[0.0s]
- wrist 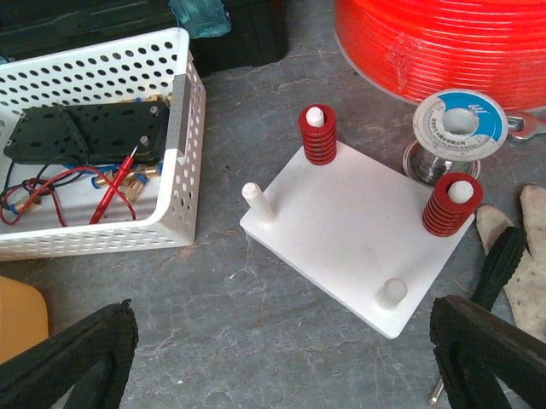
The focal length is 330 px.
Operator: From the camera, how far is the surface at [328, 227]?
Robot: 28.2 cm
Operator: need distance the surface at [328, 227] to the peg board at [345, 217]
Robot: 1.7 cm
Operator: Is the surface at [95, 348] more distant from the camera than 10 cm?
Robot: no
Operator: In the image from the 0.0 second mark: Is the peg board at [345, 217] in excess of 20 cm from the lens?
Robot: yes
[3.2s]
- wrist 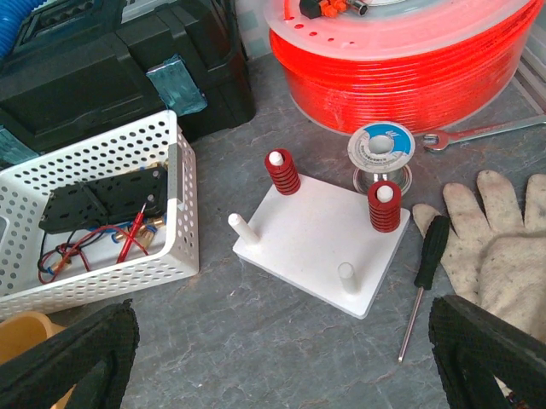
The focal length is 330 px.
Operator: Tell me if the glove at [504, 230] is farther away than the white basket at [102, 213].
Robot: no
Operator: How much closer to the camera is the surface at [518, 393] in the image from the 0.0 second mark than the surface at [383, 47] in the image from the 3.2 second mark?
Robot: 25.3 cm
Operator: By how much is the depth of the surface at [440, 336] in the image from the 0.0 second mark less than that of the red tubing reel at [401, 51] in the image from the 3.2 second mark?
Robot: 21.9 cm
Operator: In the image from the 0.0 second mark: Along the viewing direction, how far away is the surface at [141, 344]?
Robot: 28.9 cm
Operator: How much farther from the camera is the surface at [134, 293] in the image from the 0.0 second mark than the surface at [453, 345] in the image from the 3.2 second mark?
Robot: 22.9 cm
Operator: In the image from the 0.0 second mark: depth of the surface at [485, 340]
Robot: 6.9 cm
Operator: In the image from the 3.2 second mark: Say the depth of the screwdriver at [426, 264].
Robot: 30.6 cm
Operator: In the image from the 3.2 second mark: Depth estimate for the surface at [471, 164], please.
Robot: 35.8 cm
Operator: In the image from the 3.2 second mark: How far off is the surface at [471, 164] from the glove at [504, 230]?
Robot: 8.3 cm
